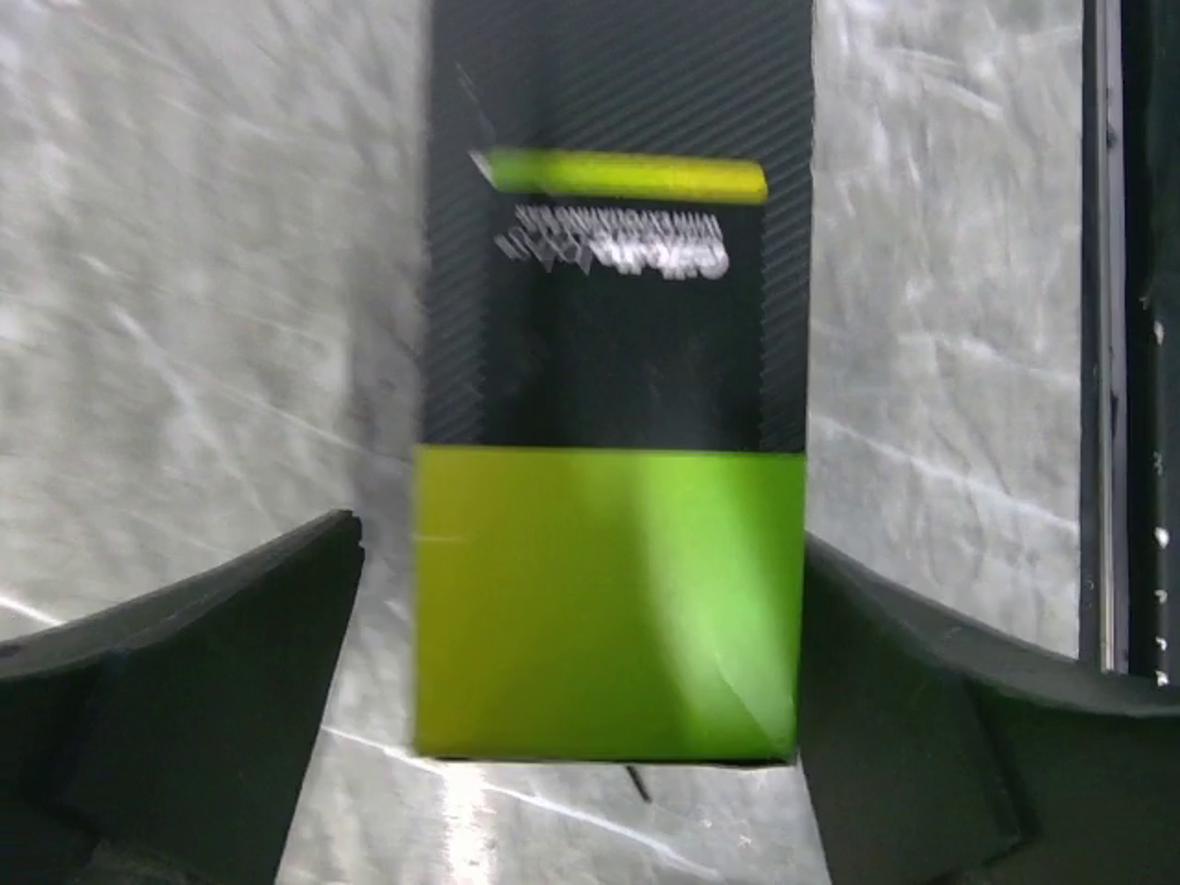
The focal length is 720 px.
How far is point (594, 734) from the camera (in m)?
0.100
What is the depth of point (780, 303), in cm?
9.9
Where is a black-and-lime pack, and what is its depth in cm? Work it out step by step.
Pixel: (613, 461)
Edge pixels: (425, 375), (805, 383)
Span in pixels = sqrt((805 - 425)**2 + (383 - 375)**2) = 380 px
Real span ~ 5.2 cm
Distance = focal length * real span / span in pixels = 720 * 5.2 / 380 = 9.9 cm
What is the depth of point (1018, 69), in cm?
20.0
